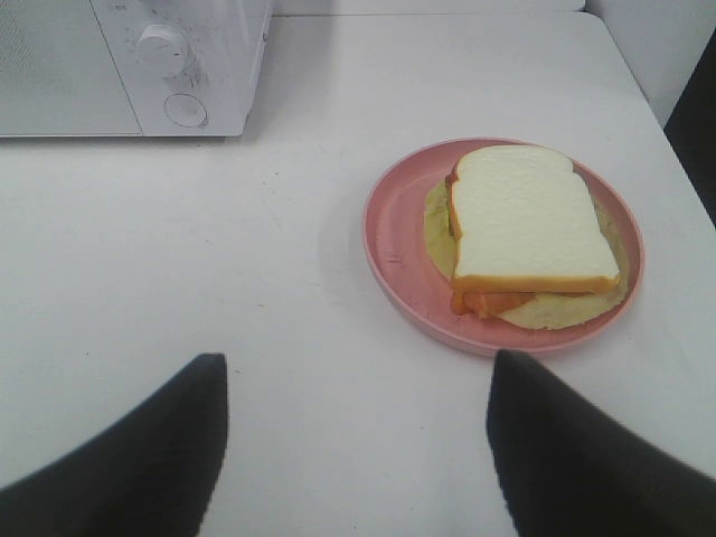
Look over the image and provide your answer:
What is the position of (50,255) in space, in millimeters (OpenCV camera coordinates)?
(-251, 6, 460)

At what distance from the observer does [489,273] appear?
37.3 cm

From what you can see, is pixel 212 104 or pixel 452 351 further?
pixel 212 104

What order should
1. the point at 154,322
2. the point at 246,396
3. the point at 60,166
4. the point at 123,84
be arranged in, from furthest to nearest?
the point at 60,166
the point at 123,84
the point at 154,322
the point at 246,396

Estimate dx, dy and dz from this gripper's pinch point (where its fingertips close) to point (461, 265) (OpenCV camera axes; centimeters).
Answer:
(7.0, -1.9, 25.8)

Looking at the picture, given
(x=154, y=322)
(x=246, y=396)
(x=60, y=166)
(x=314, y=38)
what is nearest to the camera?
(x=246, y=396)

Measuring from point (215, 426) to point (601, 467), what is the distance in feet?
0.225

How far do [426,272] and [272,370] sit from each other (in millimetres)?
138

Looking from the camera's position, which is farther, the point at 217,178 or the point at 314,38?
the point at 314,38

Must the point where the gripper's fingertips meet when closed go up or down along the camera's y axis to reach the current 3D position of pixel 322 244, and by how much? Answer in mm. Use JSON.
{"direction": "up", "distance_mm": 34}

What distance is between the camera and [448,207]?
42.4cm

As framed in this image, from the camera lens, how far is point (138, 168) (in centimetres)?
52.7

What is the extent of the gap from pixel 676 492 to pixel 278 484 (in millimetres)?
308

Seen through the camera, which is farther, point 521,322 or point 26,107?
point 26,107

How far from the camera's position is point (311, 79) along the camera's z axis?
2.027 feet

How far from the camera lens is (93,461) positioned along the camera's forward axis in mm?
76

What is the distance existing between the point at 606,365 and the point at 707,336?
81mm

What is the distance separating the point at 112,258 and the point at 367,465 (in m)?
0.265

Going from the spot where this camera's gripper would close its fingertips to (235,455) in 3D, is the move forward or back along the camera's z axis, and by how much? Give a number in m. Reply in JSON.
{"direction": "forward", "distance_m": 0.233}

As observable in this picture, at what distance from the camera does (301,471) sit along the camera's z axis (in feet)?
1.135

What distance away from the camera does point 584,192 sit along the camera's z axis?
1.370 feet

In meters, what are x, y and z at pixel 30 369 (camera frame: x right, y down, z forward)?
(-0.229, 0.085, 0.395)

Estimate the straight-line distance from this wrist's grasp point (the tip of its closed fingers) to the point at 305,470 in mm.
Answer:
252

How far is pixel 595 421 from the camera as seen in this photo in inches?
3.49

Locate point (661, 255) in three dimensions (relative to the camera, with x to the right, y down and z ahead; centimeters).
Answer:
(24.2, 0.6, 45.1)

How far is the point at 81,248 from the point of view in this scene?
0.465 meters

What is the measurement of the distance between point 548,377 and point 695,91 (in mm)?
580
